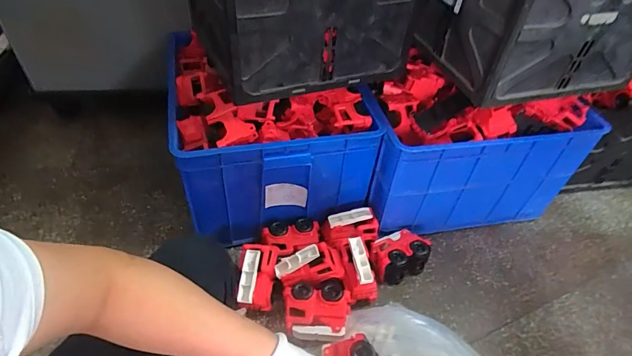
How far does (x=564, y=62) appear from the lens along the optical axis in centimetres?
82.9

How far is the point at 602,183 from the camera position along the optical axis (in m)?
1.323

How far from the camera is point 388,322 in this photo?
0.852 metres

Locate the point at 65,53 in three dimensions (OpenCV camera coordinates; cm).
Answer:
(-86.8, -43.2, 130.5)

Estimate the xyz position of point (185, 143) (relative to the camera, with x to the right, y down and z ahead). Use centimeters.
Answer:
(-30.4, -8.0, 87.8)

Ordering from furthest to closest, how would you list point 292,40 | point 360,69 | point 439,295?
point 439,295, point 360,69, point 292,40

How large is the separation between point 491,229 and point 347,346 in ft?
2.120

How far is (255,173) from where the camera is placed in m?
0.893

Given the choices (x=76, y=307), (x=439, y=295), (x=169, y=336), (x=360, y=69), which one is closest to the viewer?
(x=76, y=307)

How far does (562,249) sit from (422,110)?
65.4cm

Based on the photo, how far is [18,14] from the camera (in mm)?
1252

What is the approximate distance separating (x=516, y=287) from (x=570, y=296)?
144 millimetres

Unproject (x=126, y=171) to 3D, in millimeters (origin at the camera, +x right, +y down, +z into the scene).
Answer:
(-648, -21, 1293)

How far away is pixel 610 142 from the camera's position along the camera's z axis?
1171mm

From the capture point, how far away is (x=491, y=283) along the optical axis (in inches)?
40.77

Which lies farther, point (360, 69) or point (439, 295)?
point (439, 295)

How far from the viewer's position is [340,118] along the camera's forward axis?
97.8 centimetres

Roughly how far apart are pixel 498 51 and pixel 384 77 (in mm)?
266

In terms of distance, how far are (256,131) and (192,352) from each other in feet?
1.828

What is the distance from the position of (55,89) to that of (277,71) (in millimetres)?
998

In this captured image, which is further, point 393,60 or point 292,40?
point 393,60

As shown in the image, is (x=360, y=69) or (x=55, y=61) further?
(x=55, y=61)

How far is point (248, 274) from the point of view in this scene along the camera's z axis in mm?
870
